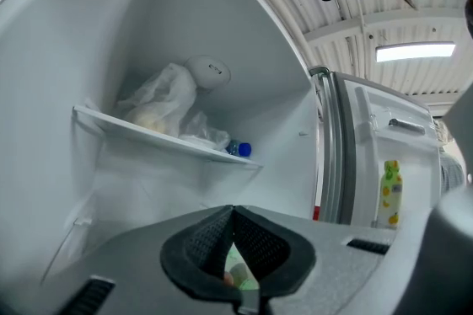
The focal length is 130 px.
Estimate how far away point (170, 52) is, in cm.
24.0
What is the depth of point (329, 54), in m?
1.315
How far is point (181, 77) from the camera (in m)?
0.258
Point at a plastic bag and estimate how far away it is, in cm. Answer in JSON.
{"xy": [197, 133], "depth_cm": 29.5}
